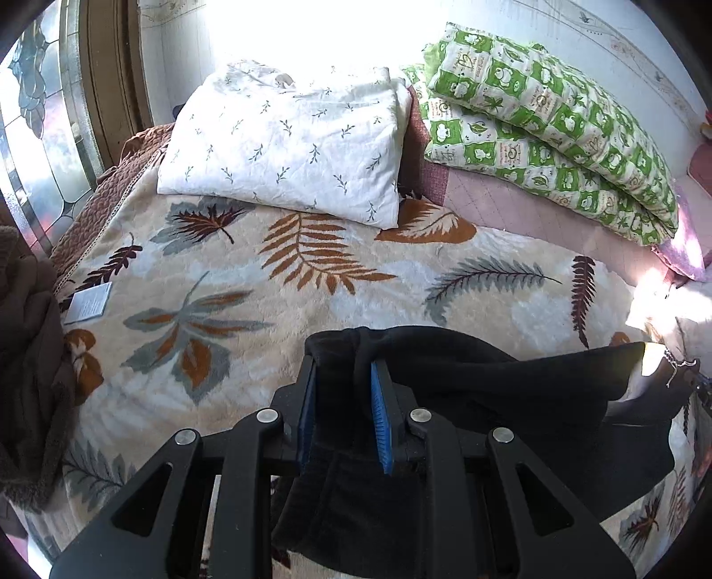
(1) The spot at column 251, row 355 — depth, in mm? Roughly is fine. Say it as you would aloud.
Solution: two hundred thirty-two millimetres
(2) Do you see a cream blanket anywhere?
Solution: yes
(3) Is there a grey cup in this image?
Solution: no
(4) is the spot at column 543, row 339 further away than 500 millimetres from cam
Solution: no
(5) Check whether the distance from the camera to the white pillow at column 289, row 143 is below 510 millimetres.
Solution: yes
